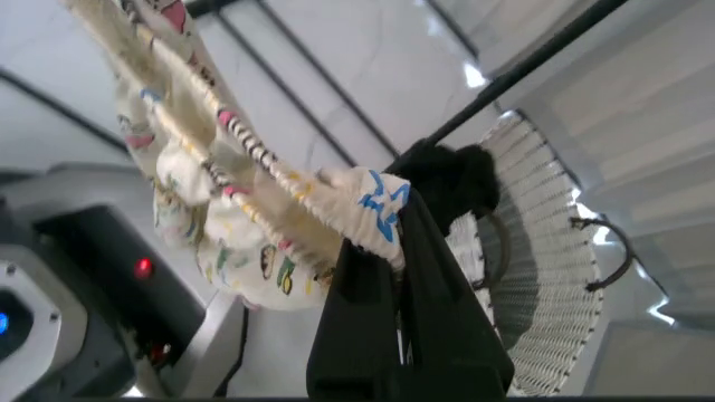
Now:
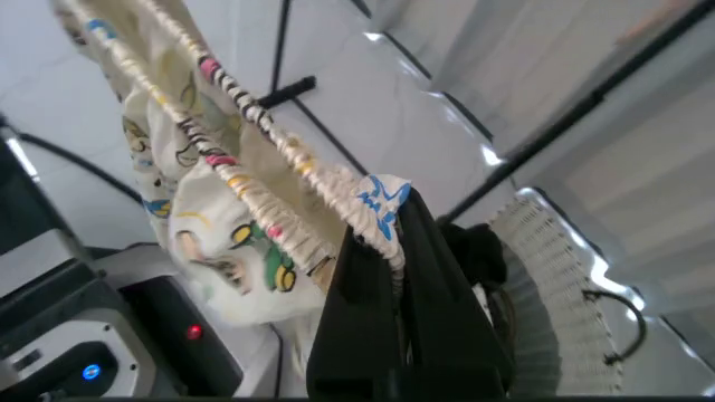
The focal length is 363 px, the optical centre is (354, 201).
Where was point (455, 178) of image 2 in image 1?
[436, 97]
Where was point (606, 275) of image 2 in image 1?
[577, 200]
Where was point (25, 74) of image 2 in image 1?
out of view
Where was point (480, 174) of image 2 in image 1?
[463, 96]
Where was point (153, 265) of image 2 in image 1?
[85, 191]
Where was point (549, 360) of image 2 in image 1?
[527, 285]
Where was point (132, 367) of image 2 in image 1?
[52, 317]
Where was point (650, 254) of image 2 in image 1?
[626, 180]
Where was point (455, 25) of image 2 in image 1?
out of view
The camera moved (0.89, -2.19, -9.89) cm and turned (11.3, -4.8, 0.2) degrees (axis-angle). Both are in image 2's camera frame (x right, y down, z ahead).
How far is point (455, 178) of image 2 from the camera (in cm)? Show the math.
Match in image 1: (436, 97)
Lens distortion: small
Without the rotation = (436, 97) rotated by (-11.3, 4.8, -0.2) degrees = (465, 170)
Disparity in x = 465 − 455 = 10 px
Pixels from centre = 465 − 354 = 111 px
Depth = (focal length × move right − pixels from centre × move ahead) ÷ disparity = (363 × 0.89 − 111 × (-9.89)) ÷ 10 = (323.07 − (-1097.79)) ÷ 10 = 1420.86 ÷ 10 = 142.1 cm
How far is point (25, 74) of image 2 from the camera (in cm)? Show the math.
Match in image 1: out of view, so can't triangulate
Depth ≈ 107.0 cm
